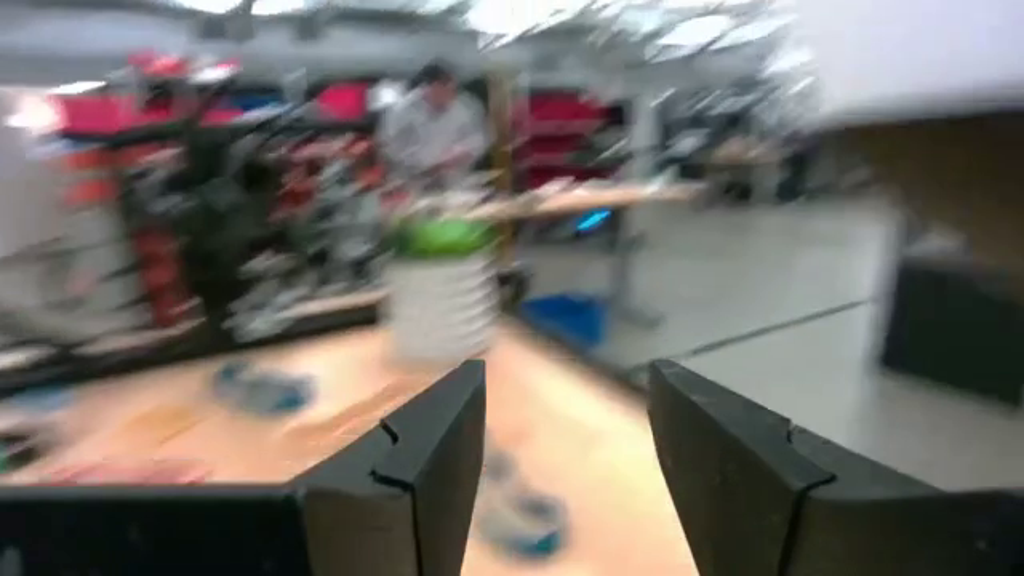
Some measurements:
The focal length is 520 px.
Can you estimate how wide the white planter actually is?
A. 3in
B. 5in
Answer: B. 5in
